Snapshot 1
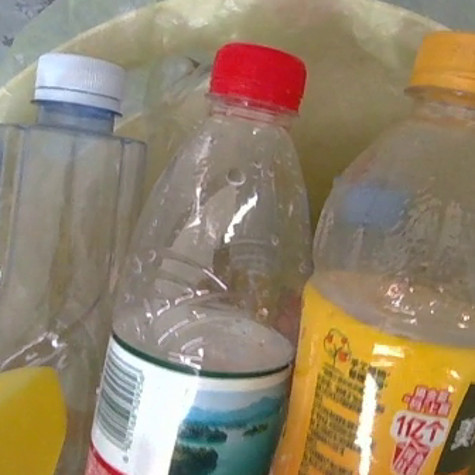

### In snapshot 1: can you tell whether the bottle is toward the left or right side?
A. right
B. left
A

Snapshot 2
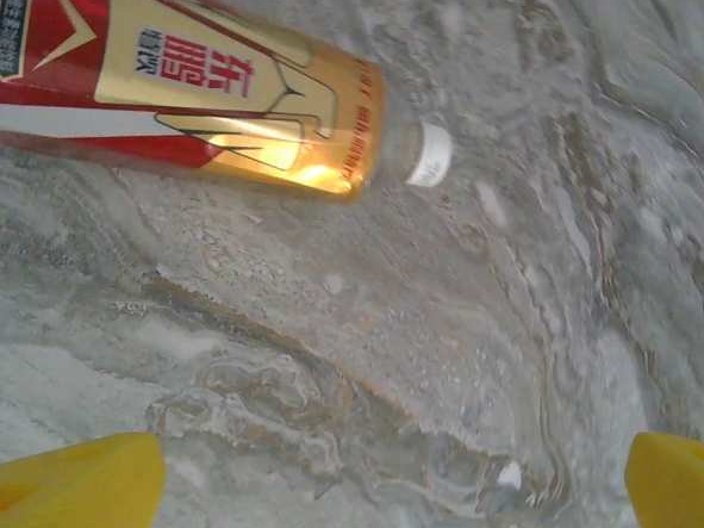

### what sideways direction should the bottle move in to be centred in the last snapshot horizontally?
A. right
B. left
A

